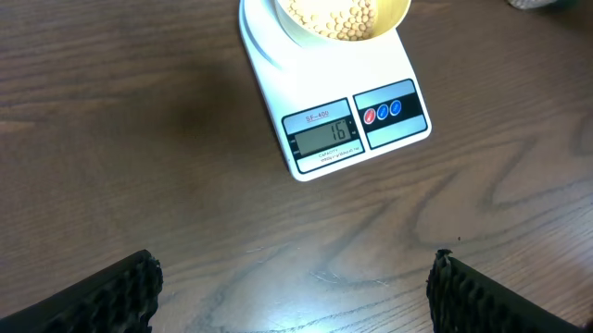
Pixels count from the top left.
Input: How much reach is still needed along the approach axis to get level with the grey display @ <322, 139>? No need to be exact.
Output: 19 centimeters
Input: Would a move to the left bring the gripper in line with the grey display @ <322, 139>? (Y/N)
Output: N
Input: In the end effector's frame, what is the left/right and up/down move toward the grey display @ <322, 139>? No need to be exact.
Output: right 2 centimeters, then down 3 centimeters
